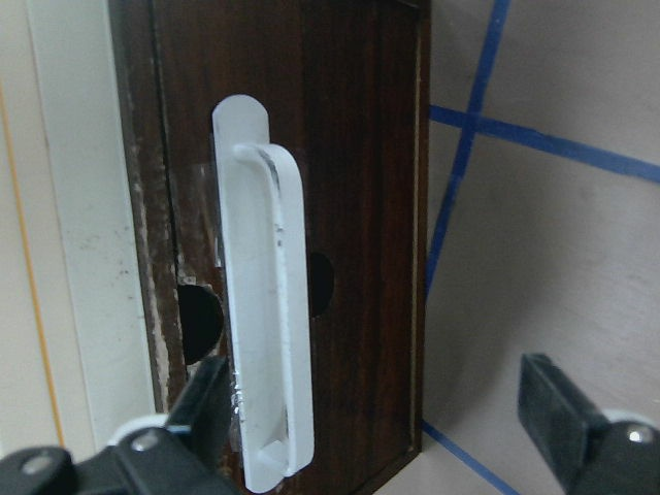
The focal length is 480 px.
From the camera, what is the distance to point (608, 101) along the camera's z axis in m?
0.253

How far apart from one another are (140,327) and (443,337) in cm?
22.3

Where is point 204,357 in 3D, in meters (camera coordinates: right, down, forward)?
(-0.063, 0.053, 0.227)

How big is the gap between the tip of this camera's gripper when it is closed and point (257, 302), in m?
0.085

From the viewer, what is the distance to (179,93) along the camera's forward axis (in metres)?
0.197

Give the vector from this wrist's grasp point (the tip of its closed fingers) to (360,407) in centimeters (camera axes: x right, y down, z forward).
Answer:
(0.4, 7.1, 16.8)

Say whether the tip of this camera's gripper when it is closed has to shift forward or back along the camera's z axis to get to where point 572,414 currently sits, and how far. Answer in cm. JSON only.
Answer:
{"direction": "back", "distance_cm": 4.8}

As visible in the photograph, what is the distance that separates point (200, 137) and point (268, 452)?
0.525ft

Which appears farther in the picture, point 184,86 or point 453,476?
point 453,476

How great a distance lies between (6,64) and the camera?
0.158 metres

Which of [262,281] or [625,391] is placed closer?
[262,281]

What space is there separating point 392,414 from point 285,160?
0.748 feet

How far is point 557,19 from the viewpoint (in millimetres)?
262

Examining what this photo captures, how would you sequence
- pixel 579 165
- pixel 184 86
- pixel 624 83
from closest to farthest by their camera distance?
pixel 184 86, pixel 624 83, pixel 579 165

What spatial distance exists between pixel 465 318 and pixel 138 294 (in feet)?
0.731

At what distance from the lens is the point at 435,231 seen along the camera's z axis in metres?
0.342

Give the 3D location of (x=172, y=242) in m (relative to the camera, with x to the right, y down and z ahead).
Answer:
(-0.070, -0.001, 0.205)

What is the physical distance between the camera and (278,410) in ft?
0.818

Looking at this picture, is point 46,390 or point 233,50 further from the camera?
point 233,50

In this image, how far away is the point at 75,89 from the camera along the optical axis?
0.174 meters

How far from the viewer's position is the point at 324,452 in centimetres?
30.8

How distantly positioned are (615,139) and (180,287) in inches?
9.14

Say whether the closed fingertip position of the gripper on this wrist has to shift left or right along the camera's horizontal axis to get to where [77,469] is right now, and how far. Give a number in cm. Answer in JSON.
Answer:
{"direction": "left", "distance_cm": 6.5}

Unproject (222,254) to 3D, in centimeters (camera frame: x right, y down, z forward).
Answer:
(-5.4, 0.4, 22.3)

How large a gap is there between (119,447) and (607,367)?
273 mm

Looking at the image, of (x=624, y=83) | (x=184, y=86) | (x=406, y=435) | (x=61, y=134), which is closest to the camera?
(x=61, y=134)

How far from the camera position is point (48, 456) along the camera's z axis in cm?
9.5
